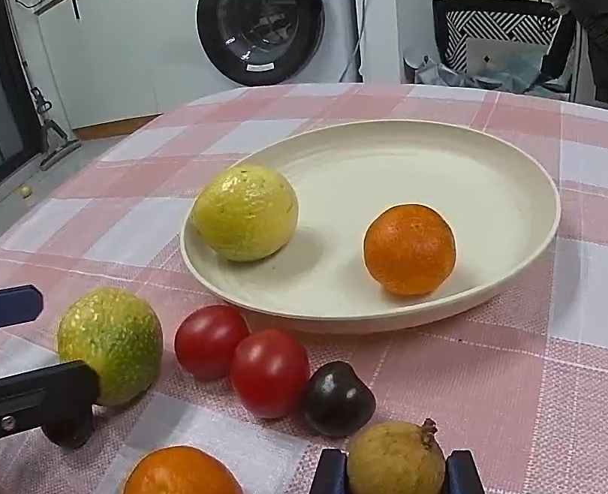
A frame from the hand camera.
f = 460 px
Which lies at the greater depth: the surface at (64, 171) or the surface at (339, 119)? Tell me briefly.

The surface at (64, 171) is more distant.

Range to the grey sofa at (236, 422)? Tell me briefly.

I can't spot any grey sofa.

Find a dark plum and give the pixel.

(338, 400)

Tell me the distance between the camera and the yellow citrus at (244, 212). Tell me briefly.

Roughly 21.7 cm.

